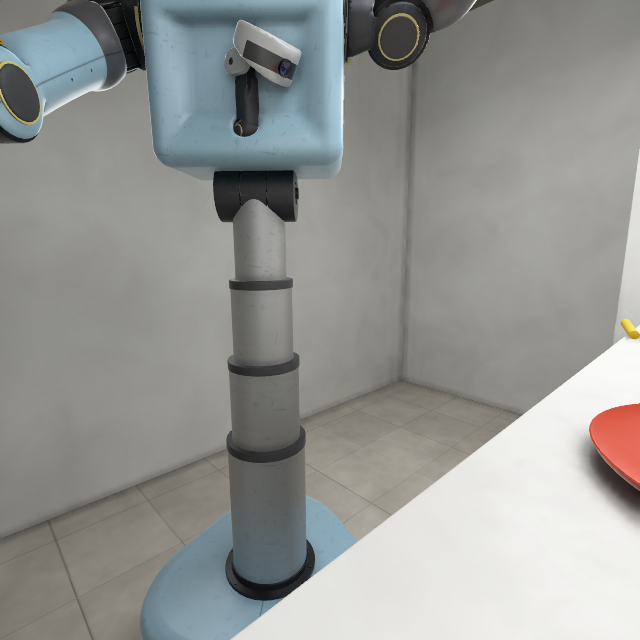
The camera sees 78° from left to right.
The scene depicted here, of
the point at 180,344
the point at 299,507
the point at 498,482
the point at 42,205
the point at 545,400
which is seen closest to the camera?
the point at 498,482

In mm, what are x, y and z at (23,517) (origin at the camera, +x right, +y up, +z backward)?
(-1010, -673, -1340)

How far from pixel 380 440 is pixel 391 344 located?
865 mm

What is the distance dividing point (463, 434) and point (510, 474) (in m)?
1.738

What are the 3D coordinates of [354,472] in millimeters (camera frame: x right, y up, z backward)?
(147, -649, -1674)

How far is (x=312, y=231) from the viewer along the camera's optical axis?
80.94 inches

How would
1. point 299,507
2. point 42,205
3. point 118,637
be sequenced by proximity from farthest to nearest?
point 42,205, point 118,637, point 299,507

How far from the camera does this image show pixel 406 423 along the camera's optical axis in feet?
6.985

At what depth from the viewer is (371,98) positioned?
7.299 ft

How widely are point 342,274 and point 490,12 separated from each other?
1570 millimetres

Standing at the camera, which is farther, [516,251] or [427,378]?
[427,378]

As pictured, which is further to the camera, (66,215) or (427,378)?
(427,378)

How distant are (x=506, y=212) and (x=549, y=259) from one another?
342 mm

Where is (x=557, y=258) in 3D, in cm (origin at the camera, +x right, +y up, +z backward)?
(120.4, 31.2, -199.4)

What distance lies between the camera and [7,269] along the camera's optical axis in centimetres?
122.3

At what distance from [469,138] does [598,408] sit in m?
2.085

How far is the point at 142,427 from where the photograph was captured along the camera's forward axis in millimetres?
1579

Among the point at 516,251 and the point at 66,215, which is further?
the point at 516,251

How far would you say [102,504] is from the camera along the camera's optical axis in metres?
1.477

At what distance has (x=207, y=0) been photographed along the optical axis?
1.884 feet

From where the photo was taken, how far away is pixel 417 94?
2433 mm

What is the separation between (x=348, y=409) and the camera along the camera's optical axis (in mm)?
2314

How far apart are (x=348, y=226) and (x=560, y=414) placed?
5.983 feet
